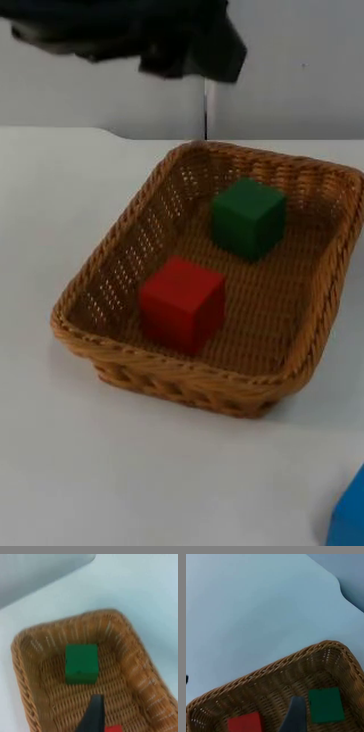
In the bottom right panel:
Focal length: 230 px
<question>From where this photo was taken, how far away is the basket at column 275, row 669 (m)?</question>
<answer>About 0.371 metres.</answer>
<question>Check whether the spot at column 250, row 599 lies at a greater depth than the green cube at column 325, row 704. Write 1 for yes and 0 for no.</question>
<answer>1</answer>
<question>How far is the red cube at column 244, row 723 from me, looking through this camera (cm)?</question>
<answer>Approximately 34.3 centimetres.</answer>
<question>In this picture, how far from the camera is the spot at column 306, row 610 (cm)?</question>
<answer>Somewhere near 47.9 centimetres.</answer>
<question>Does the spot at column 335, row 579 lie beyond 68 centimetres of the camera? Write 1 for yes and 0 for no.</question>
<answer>0</answer>
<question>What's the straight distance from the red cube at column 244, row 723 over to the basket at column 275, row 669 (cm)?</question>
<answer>It comes to 9.5 centimetres.</answer>
